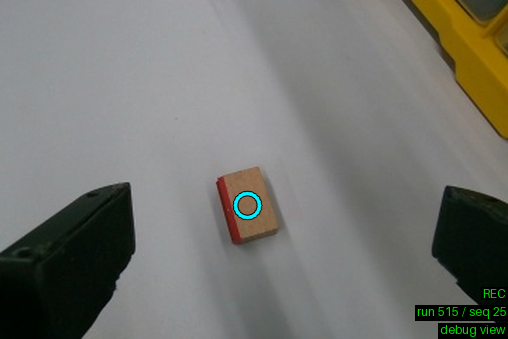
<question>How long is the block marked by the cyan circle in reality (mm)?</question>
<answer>roughly 36 millimetres</answer>
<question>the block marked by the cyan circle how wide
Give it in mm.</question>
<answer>roughly 25 millimetres</answer>
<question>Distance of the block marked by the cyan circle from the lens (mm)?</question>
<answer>roughly 157 millimetres</answer>
